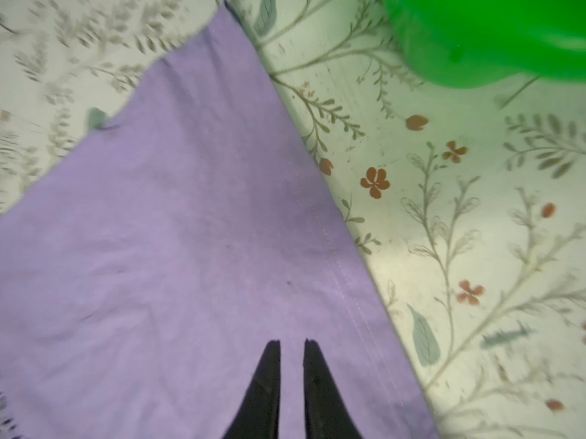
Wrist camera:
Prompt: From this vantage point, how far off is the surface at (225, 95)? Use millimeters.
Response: 165

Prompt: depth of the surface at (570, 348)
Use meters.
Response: 0.133

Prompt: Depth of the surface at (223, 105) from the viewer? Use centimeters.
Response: 16.5

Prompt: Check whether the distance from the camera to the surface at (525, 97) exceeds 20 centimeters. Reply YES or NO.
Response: NO

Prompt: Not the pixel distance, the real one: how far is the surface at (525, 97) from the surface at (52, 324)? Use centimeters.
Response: 35.3

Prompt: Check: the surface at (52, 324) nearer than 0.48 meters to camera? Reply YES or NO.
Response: YES

